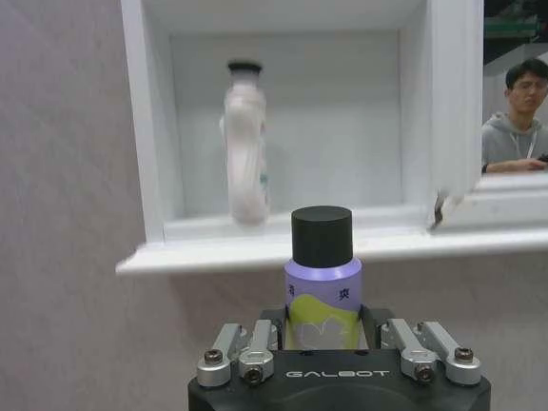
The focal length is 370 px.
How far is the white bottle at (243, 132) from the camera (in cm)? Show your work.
True size ≈ 15.1 cm
Edge pixels: (243, 60), (245, 224)
Size in pixels = √((245 − 243)² + (224 − 60)²) = 164 px
Distance = focal length × true size ÷ size in pixels = 370 × 15.1 ÷ 164 = 34.1 cm
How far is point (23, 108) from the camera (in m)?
0.426
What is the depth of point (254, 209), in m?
0.360
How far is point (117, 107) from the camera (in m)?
0.430
